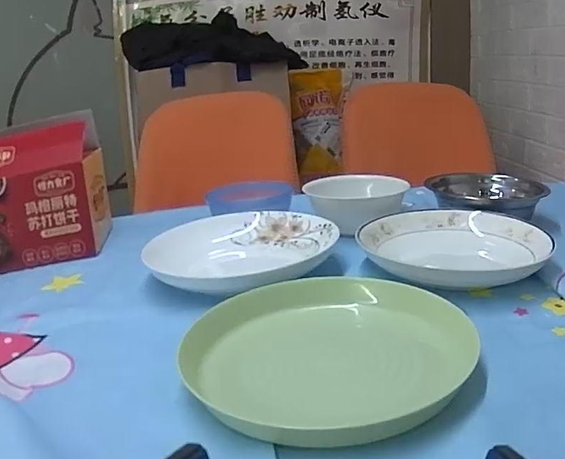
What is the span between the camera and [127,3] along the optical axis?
147.7 centimetres

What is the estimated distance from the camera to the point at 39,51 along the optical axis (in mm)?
1521

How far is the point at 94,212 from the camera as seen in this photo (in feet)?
1.898

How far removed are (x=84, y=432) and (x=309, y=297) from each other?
0.191 meters

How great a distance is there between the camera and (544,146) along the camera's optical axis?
1173 mm

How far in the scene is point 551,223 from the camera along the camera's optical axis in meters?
0.562

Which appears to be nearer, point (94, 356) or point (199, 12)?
point (94, 356)

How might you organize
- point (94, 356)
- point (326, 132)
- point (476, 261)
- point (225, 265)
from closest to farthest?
point (94, 356)
point (476, 261)
point (225, 265)
point (326, 132)

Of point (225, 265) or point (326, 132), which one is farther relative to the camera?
point (326, 132)

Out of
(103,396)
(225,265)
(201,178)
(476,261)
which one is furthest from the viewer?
(201,178)

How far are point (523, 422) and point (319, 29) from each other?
1486 millimetres

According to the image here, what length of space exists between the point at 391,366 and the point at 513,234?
0.248 metres

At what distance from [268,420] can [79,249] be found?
15.15 inches

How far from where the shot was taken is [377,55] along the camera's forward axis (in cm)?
157.2

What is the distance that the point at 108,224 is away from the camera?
65.7 cm

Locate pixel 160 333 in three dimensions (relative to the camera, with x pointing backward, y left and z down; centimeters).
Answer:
(-37.3, 9.1, 7.3)

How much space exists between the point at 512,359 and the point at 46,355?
32.5 cm

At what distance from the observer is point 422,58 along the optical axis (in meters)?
1.576

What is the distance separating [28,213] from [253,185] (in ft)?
0.891

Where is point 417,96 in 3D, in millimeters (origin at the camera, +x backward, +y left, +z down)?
(-1195, -308, -324)

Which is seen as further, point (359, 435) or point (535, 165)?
point (535, 165)

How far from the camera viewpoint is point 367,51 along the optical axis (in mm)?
1565

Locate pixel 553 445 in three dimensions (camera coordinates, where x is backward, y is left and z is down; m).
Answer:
(-0.215, -0.131, 0.102)
